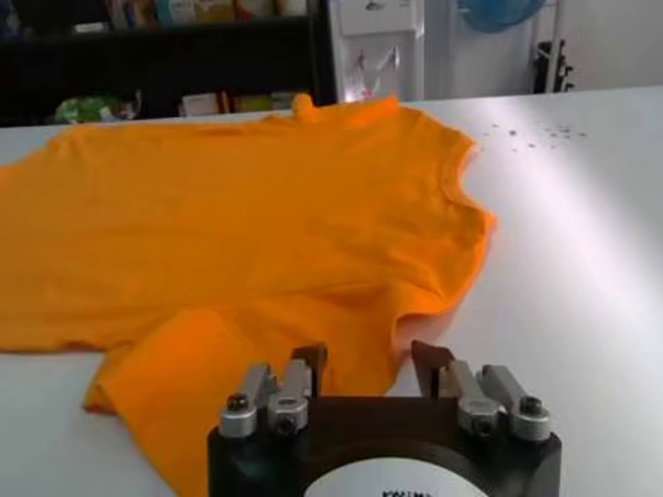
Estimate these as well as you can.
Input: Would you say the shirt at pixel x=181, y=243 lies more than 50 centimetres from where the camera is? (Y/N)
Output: N
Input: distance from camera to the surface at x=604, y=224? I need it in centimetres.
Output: 28.8 centimetres
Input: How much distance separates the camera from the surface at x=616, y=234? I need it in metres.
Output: 0.278 metres
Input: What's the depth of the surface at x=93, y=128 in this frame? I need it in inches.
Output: 23.1 inches
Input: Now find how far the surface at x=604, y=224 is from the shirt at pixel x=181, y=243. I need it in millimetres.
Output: 297 millimetres
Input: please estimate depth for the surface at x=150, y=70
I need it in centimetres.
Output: 192.3 centimetres
